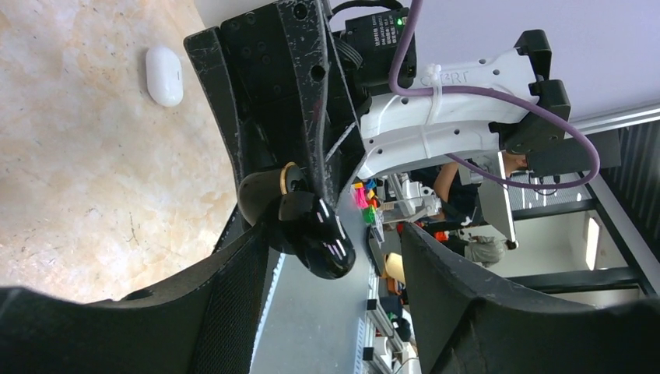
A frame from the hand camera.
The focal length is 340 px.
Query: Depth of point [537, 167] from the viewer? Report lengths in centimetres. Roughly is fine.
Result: 95 cm
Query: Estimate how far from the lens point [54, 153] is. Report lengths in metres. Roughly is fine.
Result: 0.26 m
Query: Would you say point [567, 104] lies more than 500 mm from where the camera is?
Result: no
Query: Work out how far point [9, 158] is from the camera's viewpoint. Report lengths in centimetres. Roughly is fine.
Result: 24 cm
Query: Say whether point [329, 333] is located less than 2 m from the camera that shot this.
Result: yes
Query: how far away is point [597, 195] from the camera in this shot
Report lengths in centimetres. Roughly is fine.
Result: 425 cm
